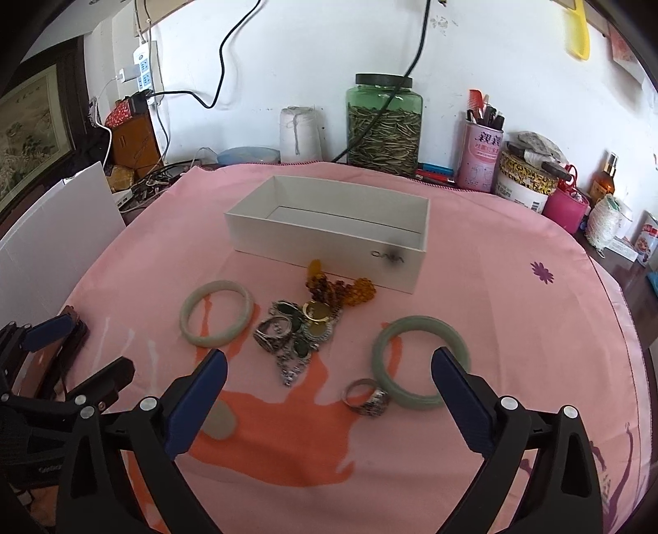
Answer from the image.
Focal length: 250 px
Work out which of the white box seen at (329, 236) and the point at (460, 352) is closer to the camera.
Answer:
The point at (460, 352).
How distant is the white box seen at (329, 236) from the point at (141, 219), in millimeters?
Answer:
Approximately 312 millimeters.
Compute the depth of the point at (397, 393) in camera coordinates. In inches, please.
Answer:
Approximately 5.6 inches.
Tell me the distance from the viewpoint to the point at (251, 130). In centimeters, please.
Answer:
Approximately 43.7 centimeters.
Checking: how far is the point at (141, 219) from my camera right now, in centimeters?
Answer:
Approximately 30.0 centimeters.
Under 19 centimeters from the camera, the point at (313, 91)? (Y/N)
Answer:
N.
